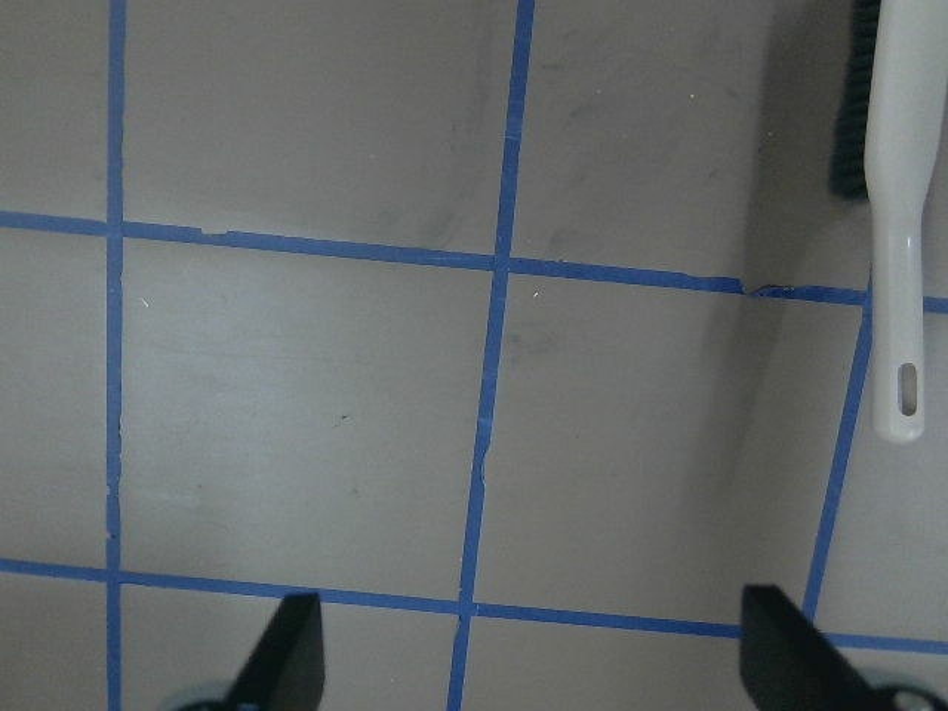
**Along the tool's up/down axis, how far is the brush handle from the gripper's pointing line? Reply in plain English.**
According to the wrist camera, the brush handle sits relative to the claw's center line at 0.188 m up.

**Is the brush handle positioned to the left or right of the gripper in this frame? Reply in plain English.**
From the hand's current position, the brush handle is to the right.

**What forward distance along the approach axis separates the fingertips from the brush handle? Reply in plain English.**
The brush handle lies ahead of the gripper tips, along the gripper axis, by 0.219 m.

